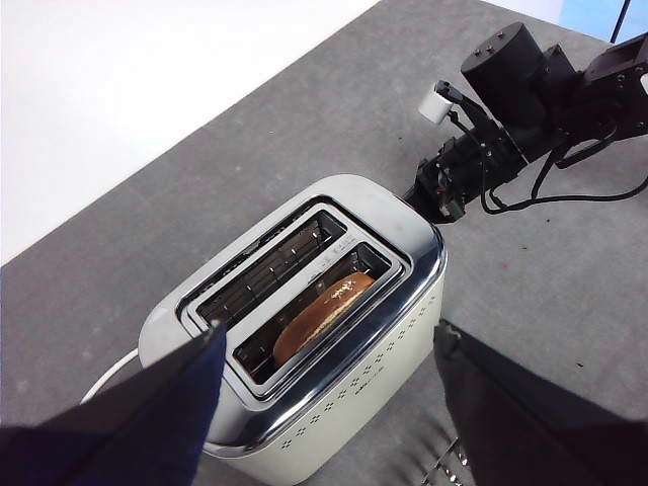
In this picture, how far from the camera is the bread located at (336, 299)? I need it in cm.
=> 36.2 centimeters
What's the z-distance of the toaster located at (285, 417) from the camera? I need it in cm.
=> 31.5 centimeters
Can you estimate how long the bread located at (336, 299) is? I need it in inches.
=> 3.9 inches
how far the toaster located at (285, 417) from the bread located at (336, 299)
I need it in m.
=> 0.096 meters
